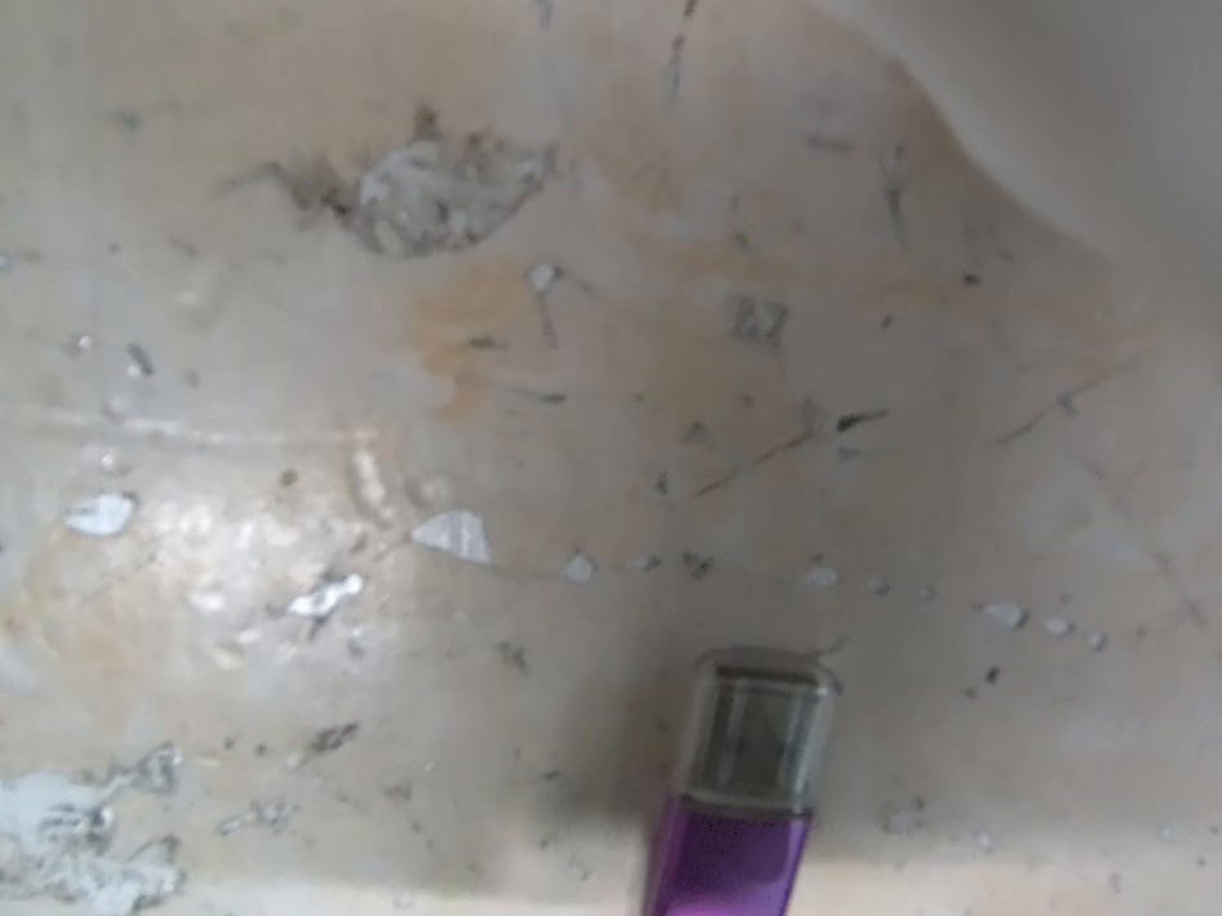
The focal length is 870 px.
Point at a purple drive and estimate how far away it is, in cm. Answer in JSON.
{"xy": [743, 796], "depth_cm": 9.7}
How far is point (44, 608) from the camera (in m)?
0.090
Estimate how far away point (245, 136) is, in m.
0.075
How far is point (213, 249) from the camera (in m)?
0.078
